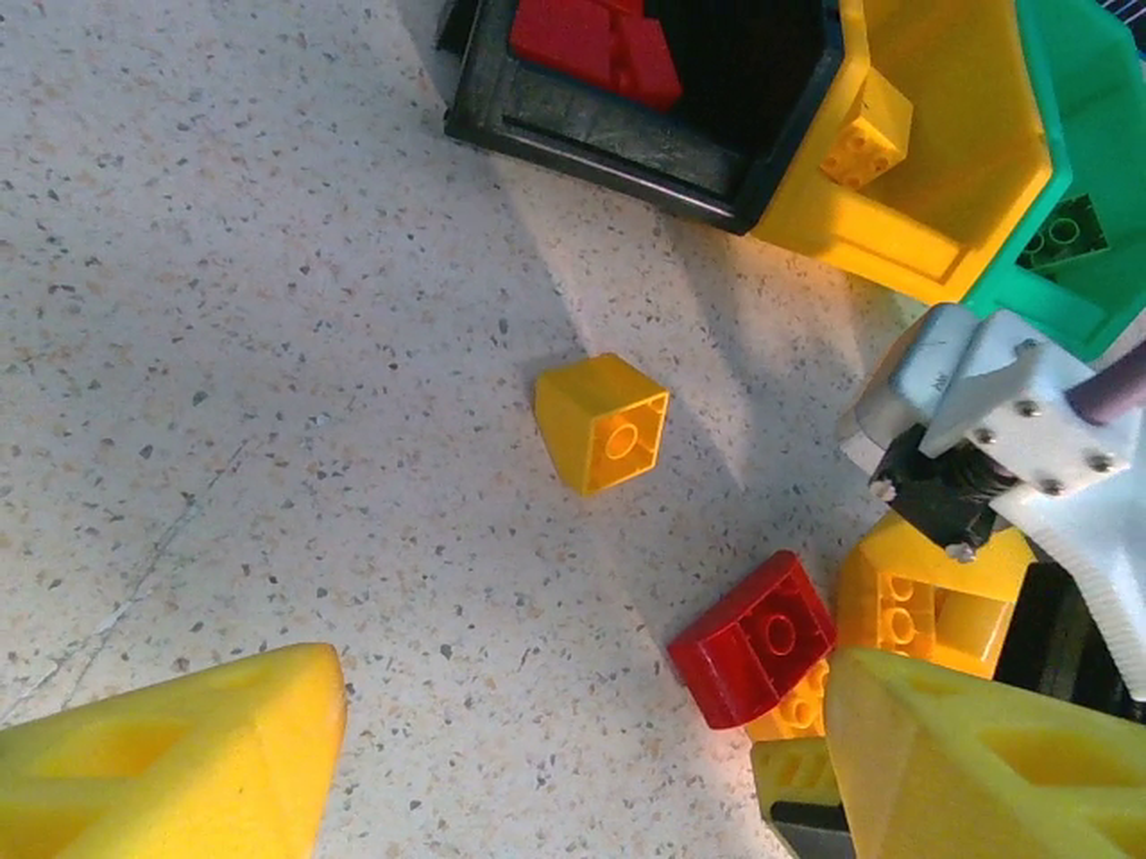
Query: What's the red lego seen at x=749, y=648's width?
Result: About 3.6 centimetres
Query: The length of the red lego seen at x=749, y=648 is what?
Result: About 5.6 centimetres
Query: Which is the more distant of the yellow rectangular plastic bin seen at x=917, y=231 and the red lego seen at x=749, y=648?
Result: The yellow rectangular plastic bin
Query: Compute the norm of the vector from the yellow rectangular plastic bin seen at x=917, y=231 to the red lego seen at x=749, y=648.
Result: About 18.9 centimetres
